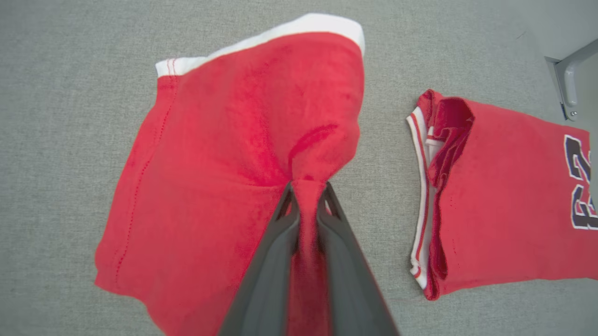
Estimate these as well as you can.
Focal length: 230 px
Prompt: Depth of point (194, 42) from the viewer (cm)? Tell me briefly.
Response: The z-distance from the camera to point (194, 42) is 21.8 cm.

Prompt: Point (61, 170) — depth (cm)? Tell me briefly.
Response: In this image, the depth of point (61, 170) is roughly 17.9 cm.

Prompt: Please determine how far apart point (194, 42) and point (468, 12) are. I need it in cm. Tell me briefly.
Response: distance from point (194, 42) to point (468, 12) is roughly 33.2 cm

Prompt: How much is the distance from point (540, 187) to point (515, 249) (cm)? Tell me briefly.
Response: Point (540, 187) and point (515, 249) sit about 6.3 cm from each other.

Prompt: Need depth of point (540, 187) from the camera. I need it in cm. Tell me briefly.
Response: Looking through the camera, point (540, 187) is about 19.8 cm away.

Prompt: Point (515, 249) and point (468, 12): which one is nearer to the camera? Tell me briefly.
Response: Looking at point (515, 249) and point (468, 12), what sits nearer the lens is point (515, 249).

